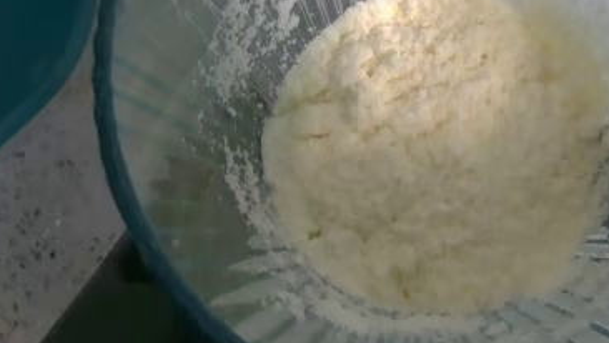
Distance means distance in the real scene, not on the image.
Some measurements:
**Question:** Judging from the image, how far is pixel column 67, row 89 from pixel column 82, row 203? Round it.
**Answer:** Estimated: 5 centimetres.

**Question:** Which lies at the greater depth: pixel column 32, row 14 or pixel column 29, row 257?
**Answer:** The farther one is pixel column 29, row 257.

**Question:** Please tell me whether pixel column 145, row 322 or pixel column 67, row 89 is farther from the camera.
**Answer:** Pixel column 67, row 89 is further.

